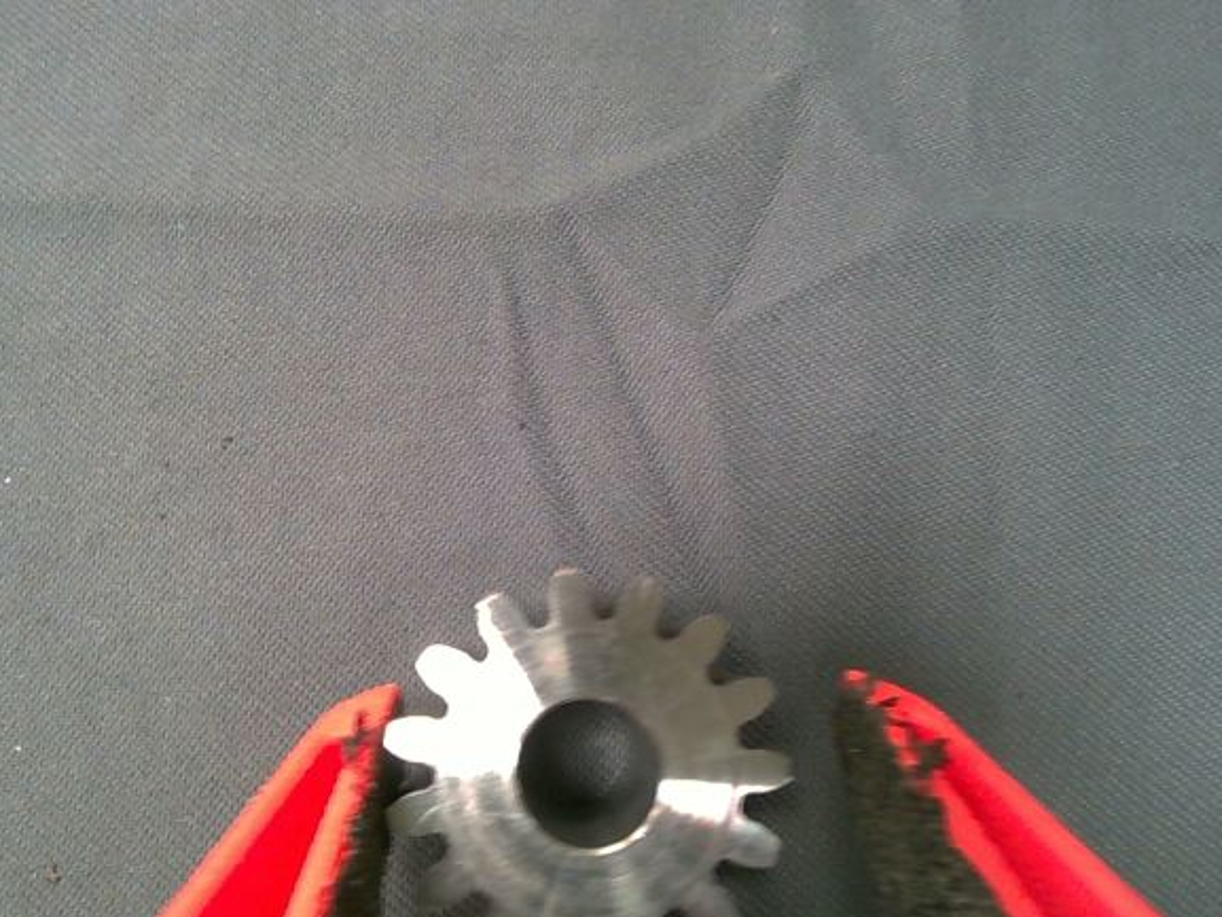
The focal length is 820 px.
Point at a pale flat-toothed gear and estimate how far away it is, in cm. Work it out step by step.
Position in the image: (579, 884)
Edge pixels: (430, 903), (713, 684)
Size in pixels = √((713 - 430)² + (903 - 684)²) = 358 px
True size ≈ 3.8 cm
Depth = focal length × true size / size in pixels = 820 × 3.8 / 358 = 8.7 cm
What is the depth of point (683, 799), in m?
0.085
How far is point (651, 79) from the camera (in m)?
0.126
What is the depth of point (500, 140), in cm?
12.3
